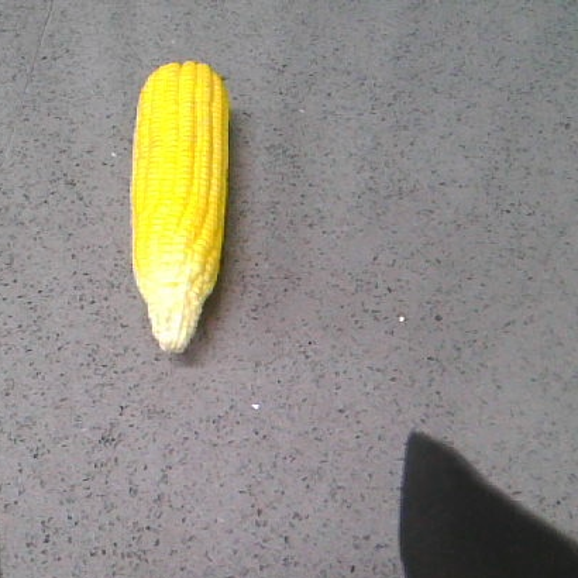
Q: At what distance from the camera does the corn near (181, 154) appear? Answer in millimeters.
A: Somewhere near 345 mm.
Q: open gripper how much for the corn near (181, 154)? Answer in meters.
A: 0.046 m wide.
